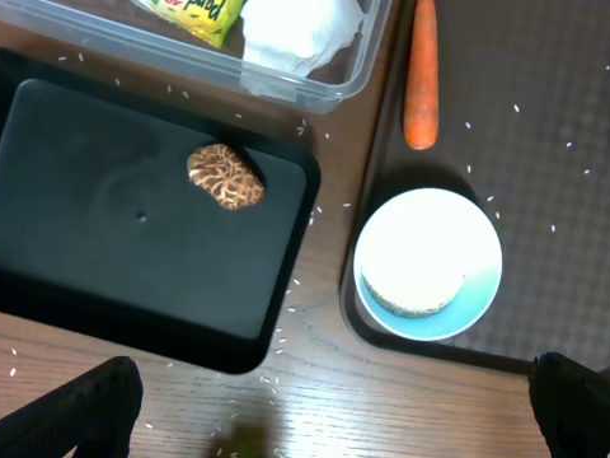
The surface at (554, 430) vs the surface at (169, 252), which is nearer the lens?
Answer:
The surface at (554, 430)
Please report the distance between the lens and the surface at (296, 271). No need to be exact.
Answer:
About 36 cm
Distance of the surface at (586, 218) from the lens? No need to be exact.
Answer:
About 37 cm
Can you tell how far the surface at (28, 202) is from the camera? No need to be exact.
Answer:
About 36 cm
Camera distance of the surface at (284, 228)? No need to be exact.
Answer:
About 36 cm
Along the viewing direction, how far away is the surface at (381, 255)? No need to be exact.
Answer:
About 35 cm
